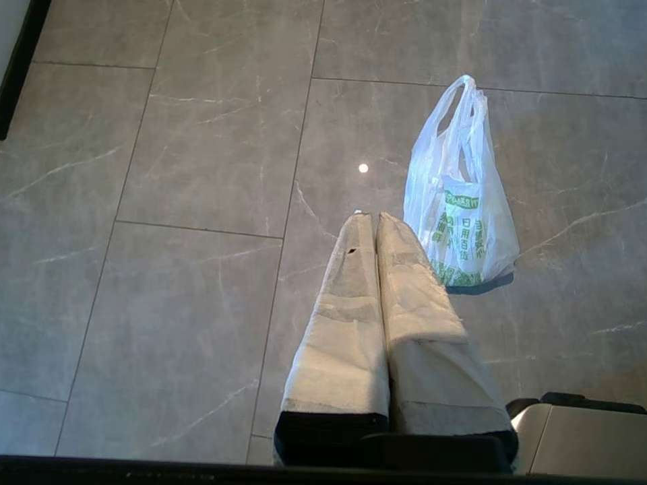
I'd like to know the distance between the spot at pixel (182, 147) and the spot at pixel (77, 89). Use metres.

0.346 m

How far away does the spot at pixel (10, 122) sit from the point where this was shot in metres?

1.122 m

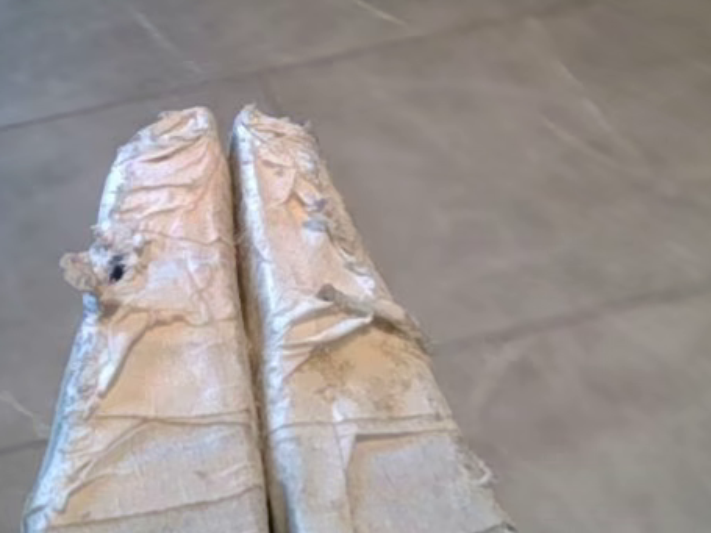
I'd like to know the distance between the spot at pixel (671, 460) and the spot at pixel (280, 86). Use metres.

0.554 m

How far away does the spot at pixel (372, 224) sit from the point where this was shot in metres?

1.035 m

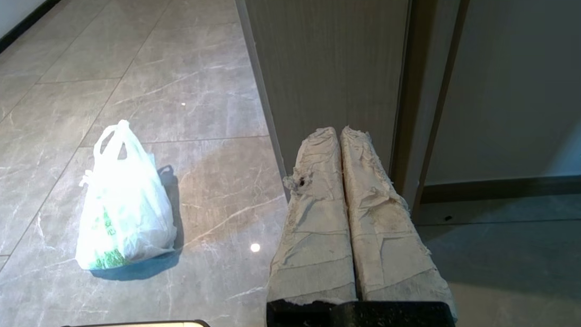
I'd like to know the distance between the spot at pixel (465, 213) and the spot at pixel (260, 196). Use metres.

0.561 m

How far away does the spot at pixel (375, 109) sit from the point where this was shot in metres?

0.481 m

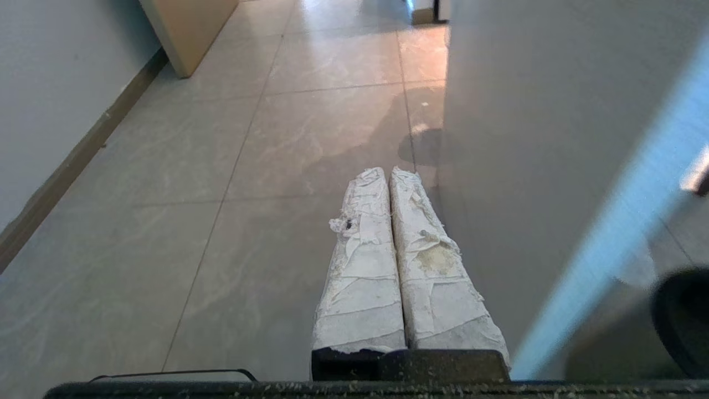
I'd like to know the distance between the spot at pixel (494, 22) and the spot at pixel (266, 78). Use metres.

1.361 m

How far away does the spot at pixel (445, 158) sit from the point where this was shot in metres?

0.920 m

